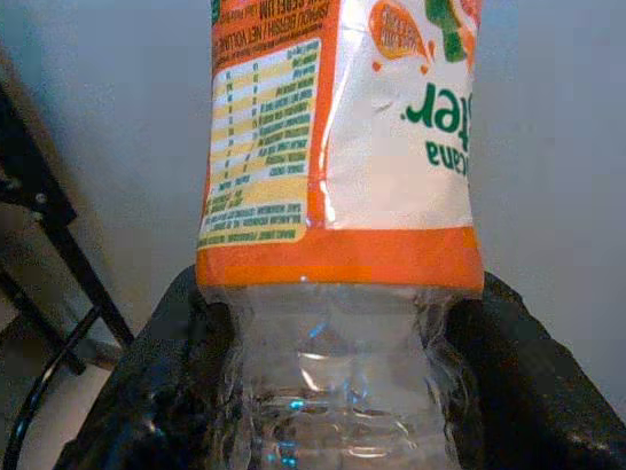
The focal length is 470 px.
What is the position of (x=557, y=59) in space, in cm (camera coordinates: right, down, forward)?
(15.5, -11.2, 30.0)

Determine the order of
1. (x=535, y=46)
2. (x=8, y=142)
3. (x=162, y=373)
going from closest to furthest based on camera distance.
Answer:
(x=162, y=373) < (x=535, y=46) < (x=8, y=142)

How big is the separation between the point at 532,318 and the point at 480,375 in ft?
0.041

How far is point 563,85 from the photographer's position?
1.016 ft

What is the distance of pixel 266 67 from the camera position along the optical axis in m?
0.072

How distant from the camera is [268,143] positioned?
0.069 metres

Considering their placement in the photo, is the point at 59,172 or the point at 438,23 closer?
the point at 438,23

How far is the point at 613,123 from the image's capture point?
1.039ft

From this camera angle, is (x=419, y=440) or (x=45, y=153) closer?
(x=419, y=440)

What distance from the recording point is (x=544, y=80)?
12.24 inches

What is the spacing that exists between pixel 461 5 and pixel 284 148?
1.50 inches

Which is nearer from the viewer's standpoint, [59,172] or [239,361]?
[239,361]

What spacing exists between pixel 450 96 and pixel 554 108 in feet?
0.963

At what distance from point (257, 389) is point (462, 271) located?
1.39 inches

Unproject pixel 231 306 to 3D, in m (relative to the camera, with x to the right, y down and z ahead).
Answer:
(-0.013, 0.011, 0.071)

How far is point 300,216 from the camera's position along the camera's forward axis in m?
0.062

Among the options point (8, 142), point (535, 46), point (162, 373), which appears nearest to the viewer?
point (162, 373)

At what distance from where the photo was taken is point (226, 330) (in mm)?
74

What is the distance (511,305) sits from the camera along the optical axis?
7.5 centimetres

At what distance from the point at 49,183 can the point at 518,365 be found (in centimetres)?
59.2

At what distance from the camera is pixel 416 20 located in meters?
0.070

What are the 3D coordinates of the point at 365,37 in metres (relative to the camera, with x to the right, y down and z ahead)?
(0.007, -0.028, 0.067)
